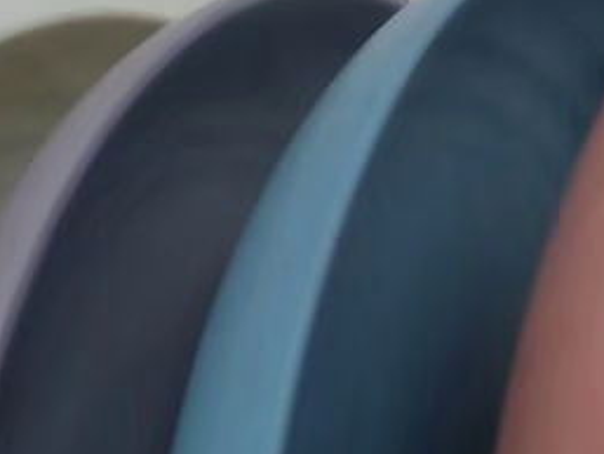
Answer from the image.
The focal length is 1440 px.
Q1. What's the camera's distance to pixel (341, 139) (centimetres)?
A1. 15.8 centimetres

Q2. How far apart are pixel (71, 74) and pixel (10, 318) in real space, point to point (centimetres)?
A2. 7.8 centimetres

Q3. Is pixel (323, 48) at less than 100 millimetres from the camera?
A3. no

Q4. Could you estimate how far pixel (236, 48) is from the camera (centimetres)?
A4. 19.9 centimetres

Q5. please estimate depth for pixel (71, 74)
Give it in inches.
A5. 9.0 inches

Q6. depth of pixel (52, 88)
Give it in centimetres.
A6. 22.5 centimetres

